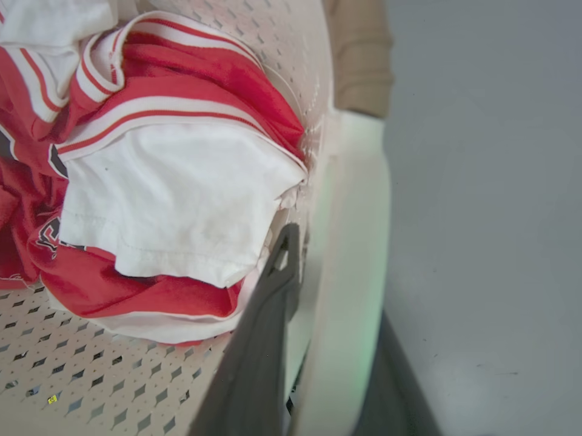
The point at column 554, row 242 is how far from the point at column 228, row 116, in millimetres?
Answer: 311 millimetres
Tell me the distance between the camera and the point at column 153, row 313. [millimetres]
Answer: 185 millimetres
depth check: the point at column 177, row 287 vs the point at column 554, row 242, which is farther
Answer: the point at column 554, row 242
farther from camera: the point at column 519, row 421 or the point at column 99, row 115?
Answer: the point at column 519, row 421
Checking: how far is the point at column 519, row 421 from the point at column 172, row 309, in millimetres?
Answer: 359 millimetres
